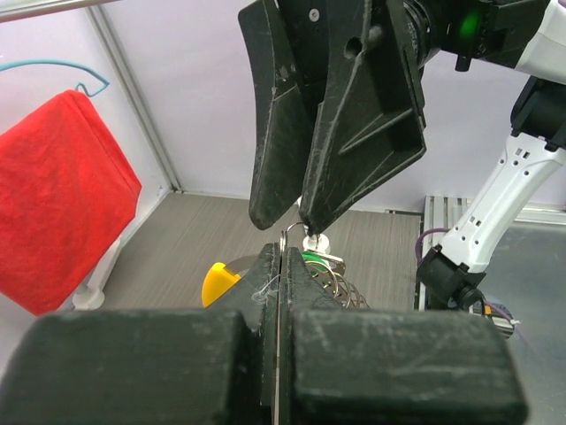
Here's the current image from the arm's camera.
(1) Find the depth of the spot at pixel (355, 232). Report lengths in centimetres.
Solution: 77.9
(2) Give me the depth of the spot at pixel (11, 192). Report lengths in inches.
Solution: 19.5
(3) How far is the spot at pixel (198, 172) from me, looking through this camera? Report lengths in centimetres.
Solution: 99.8
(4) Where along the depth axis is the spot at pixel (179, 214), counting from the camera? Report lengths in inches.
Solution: 36.8
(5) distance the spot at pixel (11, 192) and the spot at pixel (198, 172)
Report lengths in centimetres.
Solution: 53.3
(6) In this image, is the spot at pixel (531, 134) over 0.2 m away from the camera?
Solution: yes
